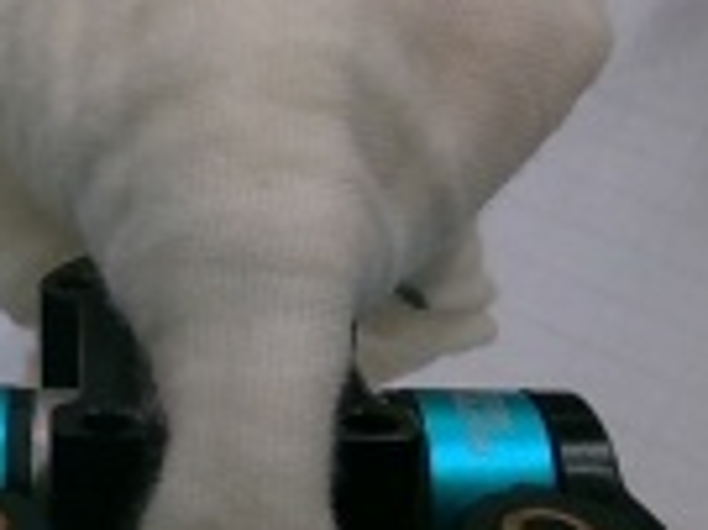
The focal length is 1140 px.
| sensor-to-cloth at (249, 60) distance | 0.095m |
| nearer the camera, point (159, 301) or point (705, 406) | point (159, 301) |
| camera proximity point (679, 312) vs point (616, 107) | point (679, 312) |
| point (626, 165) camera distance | 0.362m |
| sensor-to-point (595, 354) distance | 0.309m |
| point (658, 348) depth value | 0.313m |
